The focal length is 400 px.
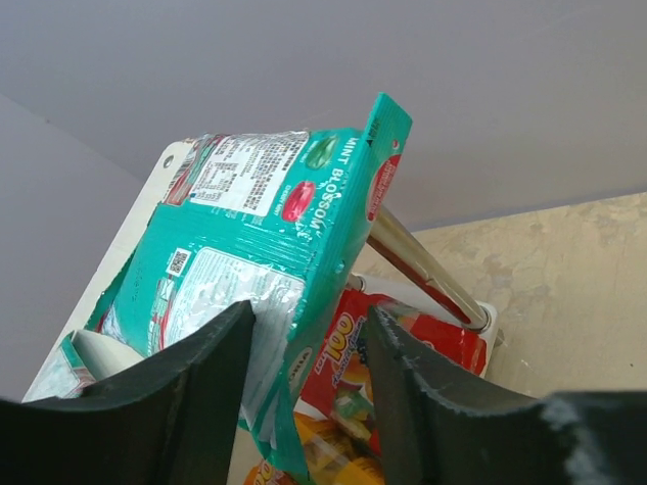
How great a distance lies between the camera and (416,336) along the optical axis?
1.194 ft

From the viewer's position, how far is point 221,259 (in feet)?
0.54

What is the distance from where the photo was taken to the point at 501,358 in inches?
17.03

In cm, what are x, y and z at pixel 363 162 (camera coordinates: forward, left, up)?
(14.4, -1.4, 2.9)

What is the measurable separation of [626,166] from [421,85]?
0.23 meters

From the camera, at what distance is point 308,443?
0.38m

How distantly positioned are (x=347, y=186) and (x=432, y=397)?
9.3 centimetres

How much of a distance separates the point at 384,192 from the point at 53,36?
400mm

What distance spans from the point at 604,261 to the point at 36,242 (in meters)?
0.64

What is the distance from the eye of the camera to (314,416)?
421 millimetres

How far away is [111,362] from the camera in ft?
0.75

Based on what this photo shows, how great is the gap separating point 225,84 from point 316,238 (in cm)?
31.4

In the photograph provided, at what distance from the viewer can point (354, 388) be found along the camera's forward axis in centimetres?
38.9

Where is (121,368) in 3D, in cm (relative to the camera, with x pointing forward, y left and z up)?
(22.4, 11.4, -7.1)

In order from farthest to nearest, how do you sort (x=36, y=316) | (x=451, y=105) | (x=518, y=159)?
(x=36, y=316)
(x=518, y=159)
(x=451, y=105)

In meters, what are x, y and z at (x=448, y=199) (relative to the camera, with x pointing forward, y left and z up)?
(0.503, -0.158, 0.055)

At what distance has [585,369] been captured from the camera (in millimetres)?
383

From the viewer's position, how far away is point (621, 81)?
0.32 metres

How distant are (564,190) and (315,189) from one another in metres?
0.41

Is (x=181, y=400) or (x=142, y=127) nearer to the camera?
(x=181, y=400)

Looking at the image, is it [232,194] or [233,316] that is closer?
[233,316]

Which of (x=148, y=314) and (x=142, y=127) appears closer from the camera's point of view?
(x=148, y=314)

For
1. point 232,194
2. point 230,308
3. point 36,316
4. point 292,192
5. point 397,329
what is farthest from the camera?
point 36,316
